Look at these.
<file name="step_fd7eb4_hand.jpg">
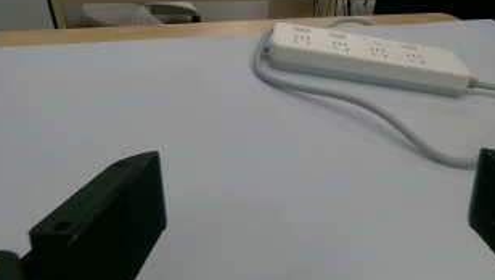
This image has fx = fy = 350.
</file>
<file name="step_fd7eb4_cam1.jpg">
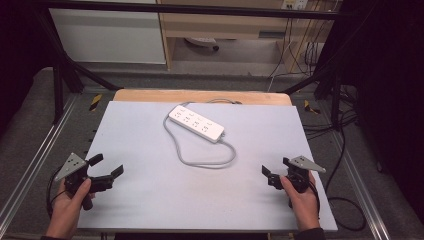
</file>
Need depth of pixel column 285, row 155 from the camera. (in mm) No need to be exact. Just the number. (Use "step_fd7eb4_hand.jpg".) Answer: 265
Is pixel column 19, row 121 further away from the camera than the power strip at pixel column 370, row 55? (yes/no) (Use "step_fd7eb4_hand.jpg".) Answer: No
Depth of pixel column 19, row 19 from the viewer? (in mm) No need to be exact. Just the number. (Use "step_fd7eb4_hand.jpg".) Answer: 1249
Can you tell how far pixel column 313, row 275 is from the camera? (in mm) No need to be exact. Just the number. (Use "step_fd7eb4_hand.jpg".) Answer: 186
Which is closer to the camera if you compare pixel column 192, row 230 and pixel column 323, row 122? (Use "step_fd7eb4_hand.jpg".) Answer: pixel column 192, row 230
